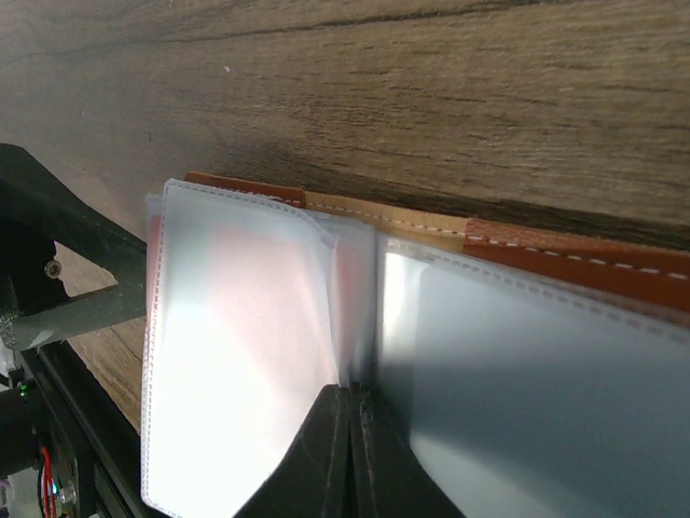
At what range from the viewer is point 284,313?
98 mm

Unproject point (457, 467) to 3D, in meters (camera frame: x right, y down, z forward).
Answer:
(0.021, 0.039, 0.078)

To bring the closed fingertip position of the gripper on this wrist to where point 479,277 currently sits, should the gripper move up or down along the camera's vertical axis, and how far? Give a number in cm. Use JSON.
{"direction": "up", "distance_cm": 3.1}

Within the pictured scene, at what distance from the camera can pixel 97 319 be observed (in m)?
0.12

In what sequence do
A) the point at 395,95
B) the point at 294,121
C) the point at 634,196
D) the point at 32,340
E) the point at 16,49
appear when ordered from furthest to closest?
the point at 16,49, the point at 32,340, the point at 294,121, the point at 395,95, the point at 634,196

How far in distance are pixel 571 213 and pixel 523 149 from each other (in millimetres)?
13

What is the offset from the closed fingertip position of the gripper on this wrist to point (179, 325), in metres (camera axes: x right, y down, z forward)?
(-0.046, -0.016, 0.019)

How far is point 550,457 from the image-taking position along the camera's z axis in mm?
66

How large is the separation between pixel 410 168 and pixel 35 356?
39.2cm

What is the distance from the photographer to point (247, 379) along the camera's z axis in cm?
10.8

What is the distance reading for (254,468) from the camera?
113 millimetres

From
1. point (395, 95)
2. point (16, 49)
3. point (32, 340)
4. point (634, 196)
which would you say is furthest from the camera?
point (16, 49)

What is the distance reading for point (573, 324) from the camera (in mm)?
62

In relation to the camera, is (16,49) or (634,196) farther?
(16,49)

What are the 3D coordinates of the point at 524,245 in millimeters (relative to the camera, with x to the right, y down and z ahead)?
(29, -2, 66)

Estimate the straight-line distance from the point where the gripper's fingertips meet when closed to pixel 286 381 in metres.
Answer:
0.02

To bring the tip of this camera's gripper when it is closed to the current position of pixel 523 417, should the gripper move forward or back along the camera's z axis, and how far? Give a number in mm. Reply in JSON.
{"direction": "back", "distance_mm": 27}

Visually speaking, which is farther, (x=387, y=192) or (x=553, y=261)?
(x=387, y=192)

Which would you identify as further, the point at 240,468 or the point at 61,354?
the point at 61,354

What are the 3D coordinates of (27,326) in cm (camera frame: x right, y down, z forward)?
(-9.9, 2.1, 13.1)

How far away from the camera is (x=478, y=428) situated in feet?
0.24

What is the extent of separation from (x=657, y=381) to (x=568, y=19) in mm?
53

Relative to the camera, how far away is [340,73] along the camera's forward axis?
0.309 feet

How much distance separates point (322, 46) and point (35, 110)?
28.1cm

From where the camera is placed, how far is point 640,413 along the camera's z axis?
0.06 meters

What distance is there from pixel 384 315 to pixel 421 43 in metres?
0.05

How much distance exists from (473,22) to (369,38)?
2.4 cm
